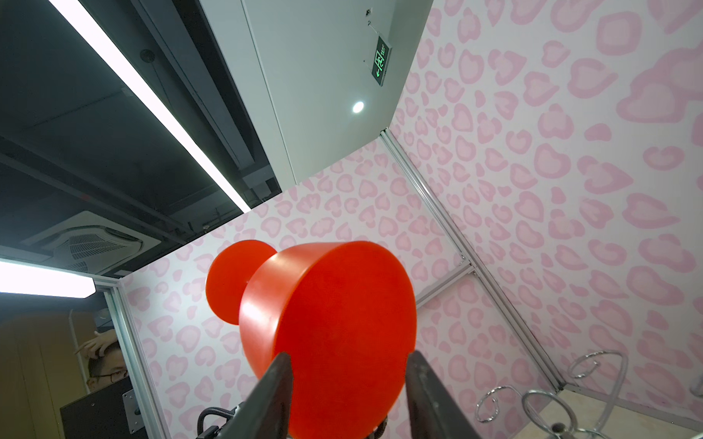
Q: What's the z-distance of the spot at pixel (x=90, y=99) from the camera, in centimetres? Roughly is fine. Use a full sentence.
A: The spot at pixel (x=90, y=99) sits 204 cm from the camera.
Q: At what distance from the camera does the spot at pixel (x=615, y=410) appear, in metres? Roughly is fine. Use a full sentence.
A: The estimated depth of the spot at pixel (x=615, y=410) from the camera is 0.59 m.
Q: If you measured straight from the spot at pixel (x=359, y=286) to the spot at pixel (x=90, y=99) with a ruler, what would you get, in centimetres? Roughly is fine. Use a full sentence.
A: A straight line from the spot at pixel (x=359, y=286) to the spot at pixel (x=90, y=99) would be 300 cm long.
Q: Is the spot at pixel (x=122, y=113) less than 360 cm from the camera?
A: Yep.
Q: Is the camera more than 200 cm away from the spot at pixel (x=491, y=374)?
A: Nope.
